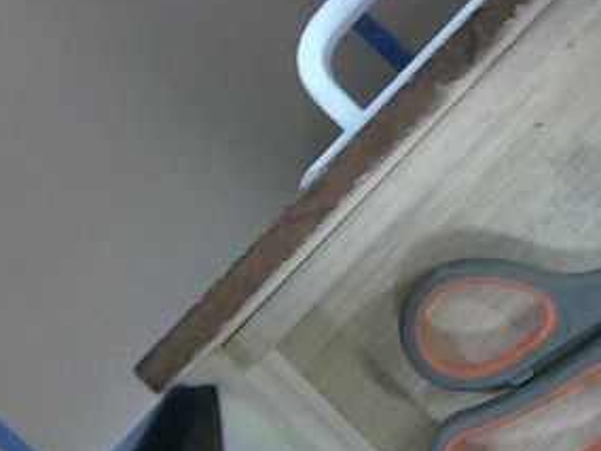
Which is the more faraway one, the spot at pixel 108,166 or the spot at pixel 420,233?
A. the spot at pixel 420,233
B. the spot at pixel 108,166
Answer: B
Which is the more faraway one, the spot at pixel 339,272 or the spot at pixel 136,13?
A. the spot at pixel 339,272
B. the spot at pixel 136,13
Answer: B
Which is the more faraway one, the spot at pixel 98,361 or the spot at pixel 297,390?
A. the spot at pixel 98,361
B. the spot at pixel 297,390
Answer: A
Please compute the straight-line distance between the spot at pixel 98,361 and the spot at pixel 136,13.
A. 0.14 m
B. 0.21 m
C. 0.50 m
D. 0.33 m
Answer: A
